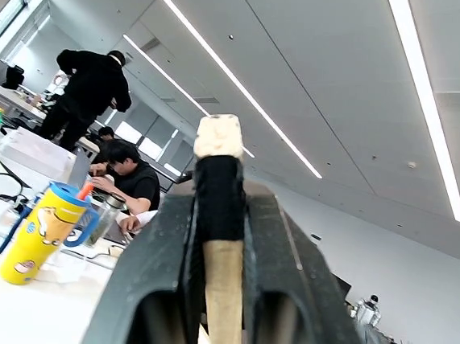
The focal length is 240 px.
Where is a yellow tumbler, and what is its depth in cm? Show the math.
Position in the image: (46, 229)
Edge pixels: (16, 284), (78, 198)
Size in the image = sqrt((78 - 16)^2 + (284 - 198)^2) = 106 px
Physical size: about 20.6 cm
Depth = focal length * physical size / size in the image = 240 * 20.6 / 106 = 46.6 cm
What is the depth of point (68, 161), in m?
1.270
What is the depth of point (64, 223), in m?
0.508
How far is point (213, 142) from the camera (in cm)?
7.2
